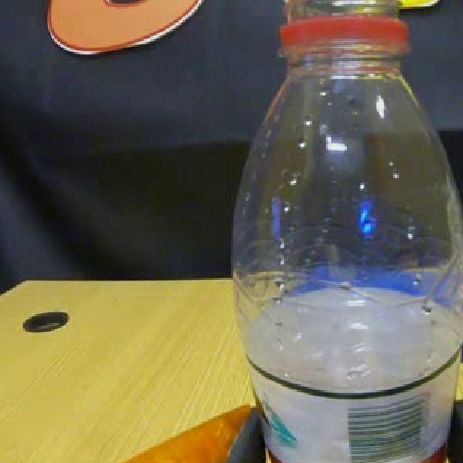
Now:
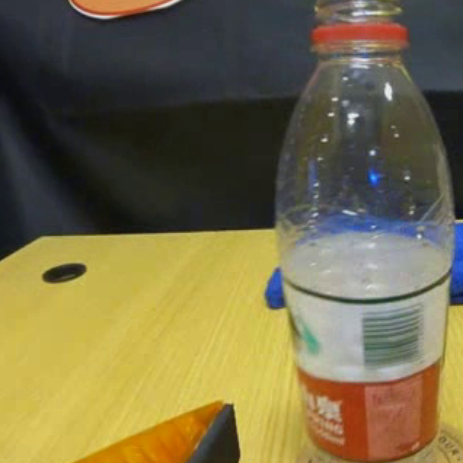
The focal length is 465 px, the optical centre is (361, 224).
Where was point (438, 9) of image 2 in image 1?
[431, 42]
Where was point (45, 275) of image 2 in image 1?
[27, 323]
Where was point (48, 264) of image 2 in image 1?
[31, 311]
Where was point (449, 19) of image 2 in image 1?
[442, 53]
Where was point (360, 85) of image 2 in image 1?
moved
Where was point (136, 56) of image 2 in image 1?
[119, 93]
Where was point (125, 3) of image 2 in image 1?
[108, 38]
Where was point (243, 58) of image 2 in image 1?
[229, 97]
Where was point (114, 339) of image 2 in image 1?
[95, 396]
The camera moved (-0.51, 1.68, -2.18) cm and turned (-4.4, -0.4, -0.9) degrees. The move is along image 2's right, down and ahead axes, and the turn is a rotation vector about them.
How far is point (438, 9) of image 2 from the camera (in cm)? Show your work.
In image 1: (431, 42)
Lens distortion: too large to triangulate
Depth by eye: about 44.7 cm
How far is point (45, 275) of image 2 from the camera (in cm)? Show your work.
In image 1: (27, 323)
Lens distortion: too large to triangulate
Depth by eye: about 42.1 cm
